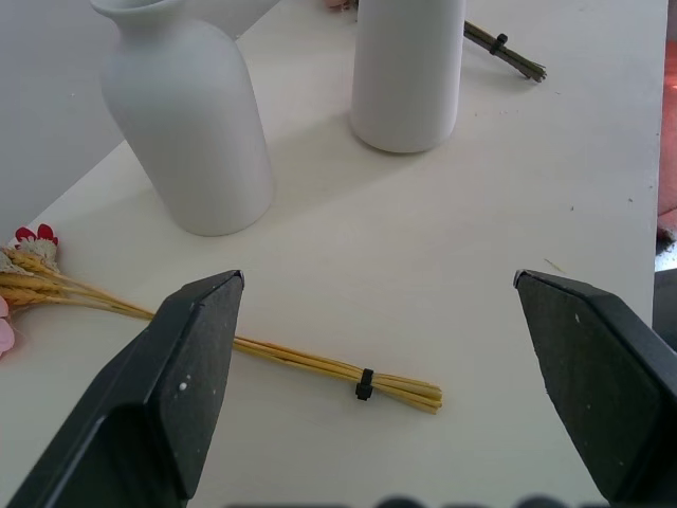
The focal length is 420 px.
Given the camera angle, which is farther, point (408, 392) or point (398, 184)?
point (398, 184)

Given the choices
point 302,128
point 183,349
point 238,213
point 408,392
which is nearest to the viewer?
point 183,349

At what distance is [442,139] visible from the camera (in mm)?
310

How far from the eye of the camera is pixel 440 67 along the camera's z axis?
262 millimetres

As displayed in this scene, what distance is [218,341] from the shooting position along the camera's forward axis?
0.274 feet

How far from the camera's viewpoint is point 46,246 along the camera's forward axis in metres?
0.267

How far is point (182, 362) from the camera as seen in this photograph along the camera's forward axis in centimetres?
6.5

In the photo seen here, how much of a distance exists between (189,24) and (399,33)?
0.119 metres

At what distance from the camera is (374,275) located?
258mm

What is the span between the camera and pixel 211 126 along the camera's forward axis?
215mm

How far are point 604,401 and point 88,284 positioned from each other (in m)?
0.285

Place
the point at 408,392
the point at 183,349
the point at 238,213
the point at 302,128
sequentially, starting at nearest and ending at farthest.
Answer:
the point at 183,349
the point at 408,392
the point at 238,213
the point at 302,128

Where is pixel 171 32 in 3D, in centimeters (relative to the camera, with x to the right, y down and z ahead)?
(-7.5, -10.1, 18.7)

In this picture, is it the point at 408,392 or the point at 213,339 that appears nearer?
the point at 213,339

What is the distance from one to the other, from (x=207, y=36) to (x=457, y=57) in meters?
0.156

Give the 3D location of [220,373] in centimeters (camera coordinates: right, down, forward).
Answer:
(-2.4, 2.4, 8.4)

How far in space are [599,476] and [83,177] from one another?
0.372m

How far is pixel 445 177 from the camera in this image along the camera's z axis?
0.302 meters

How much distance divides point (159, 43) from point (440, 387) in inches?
8.42

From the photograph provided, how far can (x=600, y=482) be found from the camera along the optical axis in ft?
0.233

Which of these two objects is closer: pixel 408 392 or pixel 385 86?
pixel 408 392

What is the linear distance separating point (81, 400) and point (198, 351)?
0.018 metres

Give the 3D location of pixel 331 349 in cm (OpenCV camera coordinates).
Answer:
(-0.4, 5.3, 23.2)
